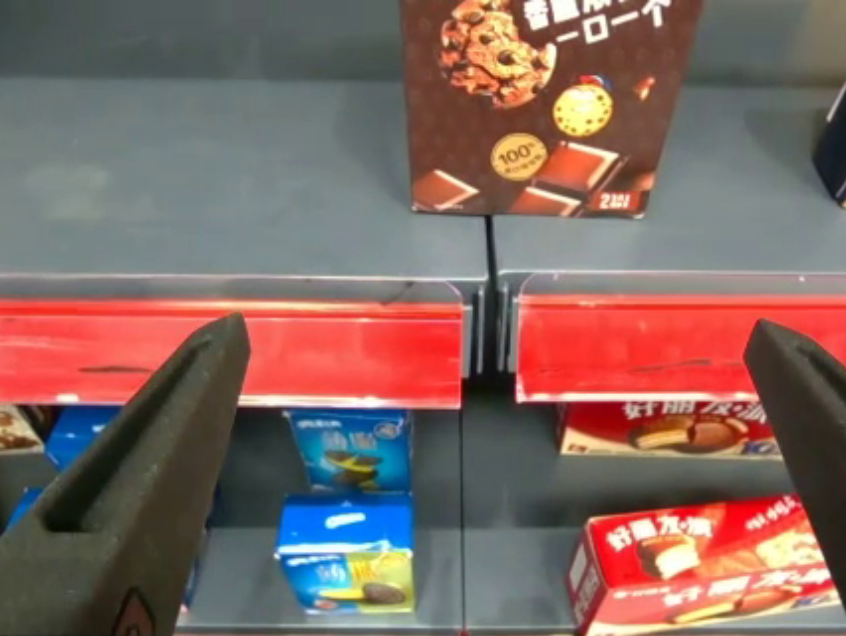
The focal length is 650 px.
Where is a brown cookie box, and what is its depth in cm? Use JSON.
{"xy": [620, 50], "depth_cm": 19.0}
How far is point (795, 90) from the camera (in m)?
0.30
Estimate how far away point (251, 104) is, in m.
0.30
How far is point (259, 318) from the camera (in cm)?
21.8
